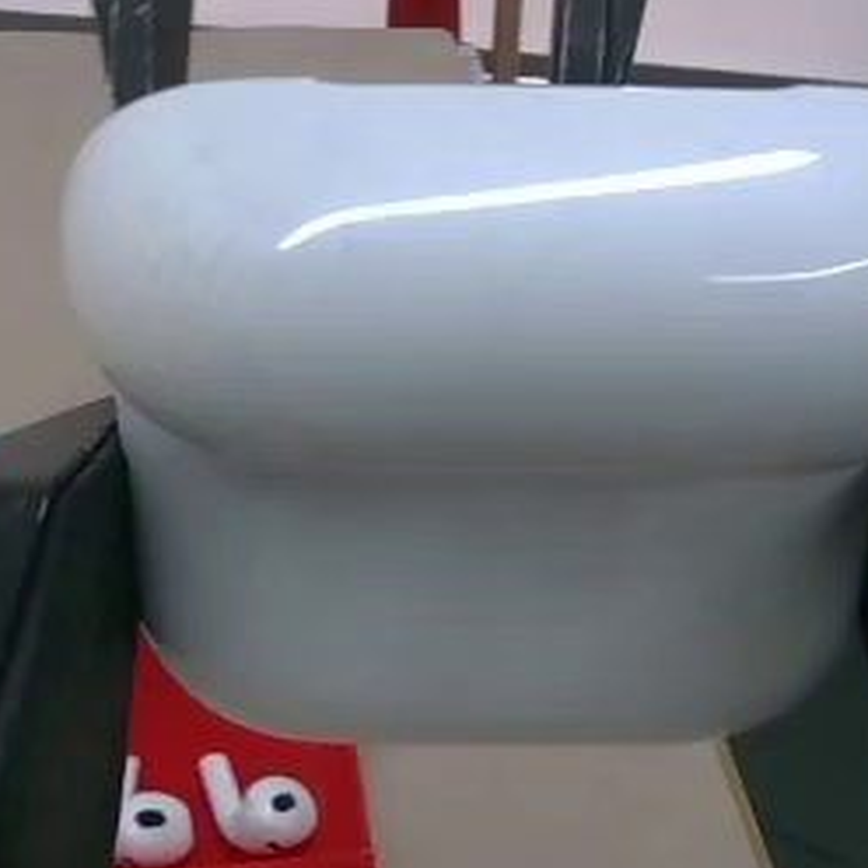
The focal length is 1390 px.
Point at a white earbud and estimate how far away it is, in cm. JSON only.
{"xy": [267, 817], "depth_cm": 26.2}
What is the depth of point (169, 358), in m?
0.08
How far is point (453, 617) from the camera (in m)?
0.09
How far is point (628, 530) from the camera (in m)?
0.09
